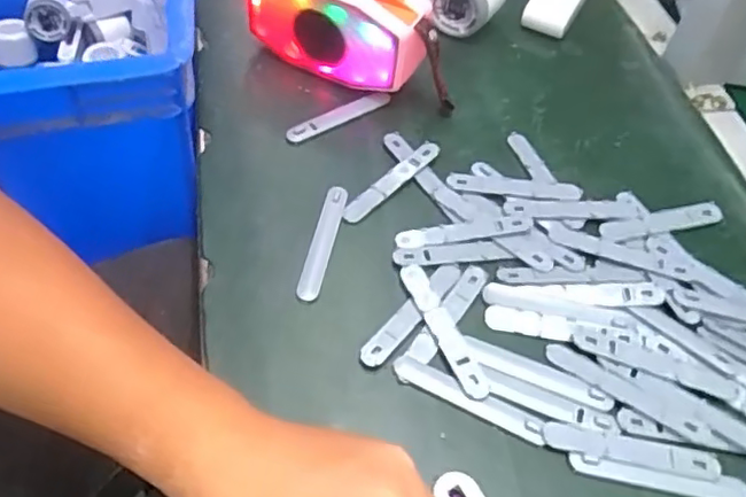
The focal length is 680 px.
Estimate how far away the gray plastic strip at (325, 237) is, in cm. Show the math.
Edges: (340, 186), (304, 302)
Actual size ≈ 8.3 cm
Size in the image = √((340 - 304)² + (302 - 186)²) = 121 px
Distance = focal length × actual size / size in the image = 680 × 8.3 / 121 = 46.6 cm
